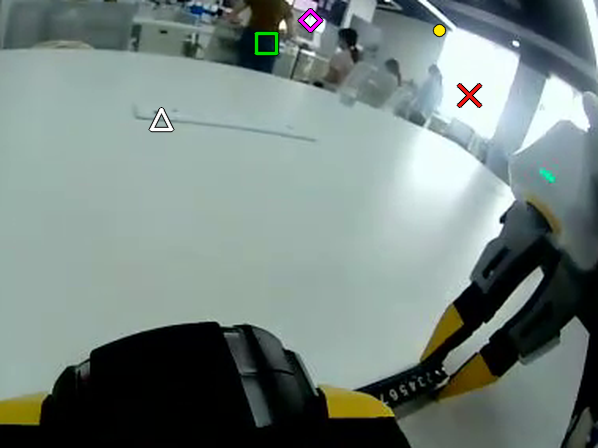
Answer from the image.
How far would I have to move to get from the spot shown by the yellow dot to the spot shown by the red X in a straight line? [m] 1.36 m
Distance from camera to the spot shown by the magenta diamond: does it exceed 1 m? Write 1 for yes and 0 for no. 1
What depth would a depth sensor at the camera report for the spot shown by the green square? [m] 2.67 m
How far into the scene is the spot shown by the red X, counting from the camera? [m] 4.53 m
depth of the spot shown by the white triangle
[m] 0.41 m
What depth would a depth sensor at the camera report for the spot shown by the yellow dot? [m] 4.83 m
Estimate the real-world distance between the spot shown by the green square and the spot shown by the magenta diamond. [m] 1.03 m
